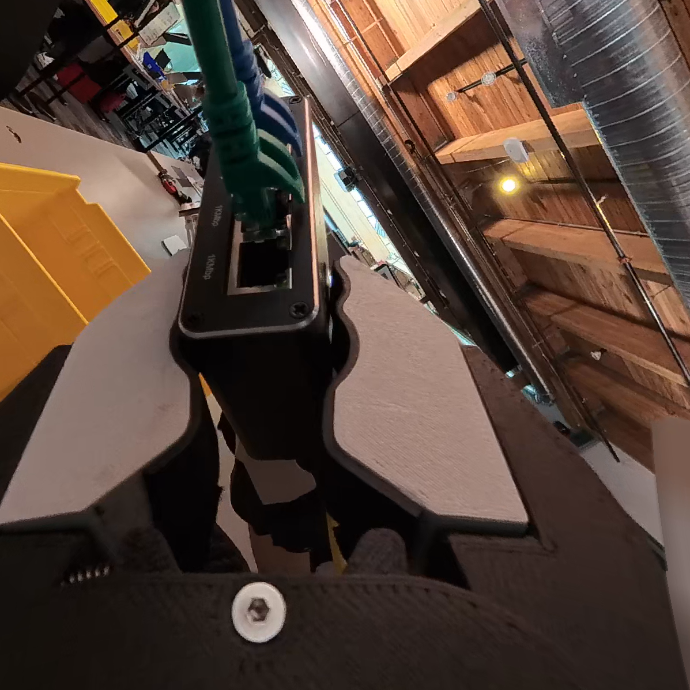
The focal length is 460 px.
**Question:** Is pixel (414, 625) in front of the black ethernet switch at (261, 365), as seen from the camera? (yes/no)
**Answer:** Yes.

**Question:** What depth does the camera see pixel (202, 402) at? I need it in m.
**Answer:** 0.079

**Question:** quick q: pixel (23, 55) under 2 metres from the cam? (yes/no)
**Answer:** Yes.

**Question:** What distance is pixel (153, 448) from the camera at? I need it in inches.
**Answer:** 2.8

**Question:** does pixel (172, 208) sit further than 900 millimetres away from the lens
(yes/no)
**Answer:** Yes.

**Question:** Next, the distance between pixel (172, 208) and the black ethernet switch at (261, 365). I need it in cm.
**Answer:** 165.1

